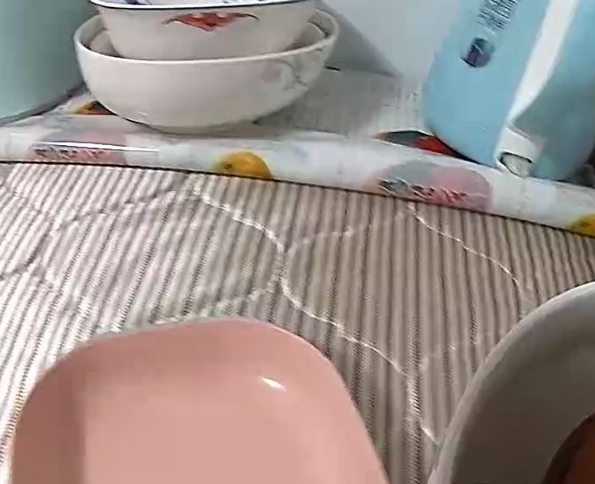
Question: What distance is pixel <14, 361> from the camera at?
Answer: approximately 25.5 centimeters

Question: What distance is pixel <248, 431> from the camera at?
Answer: approximately 22.4 centimeters

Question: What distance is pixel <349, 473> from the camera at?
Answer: approximately 19.5 centimeters

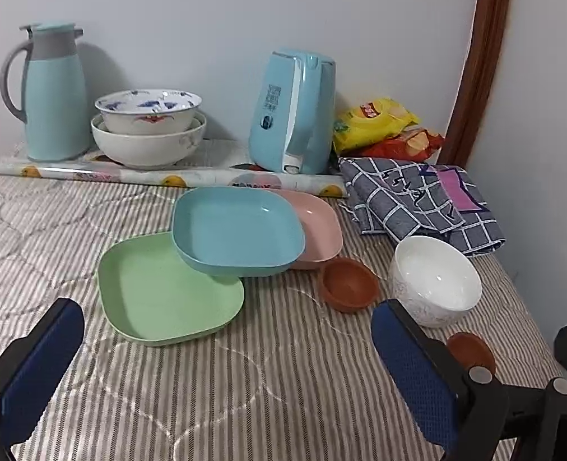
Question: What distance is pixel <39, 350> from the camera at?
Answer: approximately 6.9 centimeters

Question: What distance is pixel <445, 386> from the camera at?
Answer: approximately 7.1 centimeters

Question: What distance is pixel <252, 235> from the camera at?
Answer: approximately 39.3 centimeters

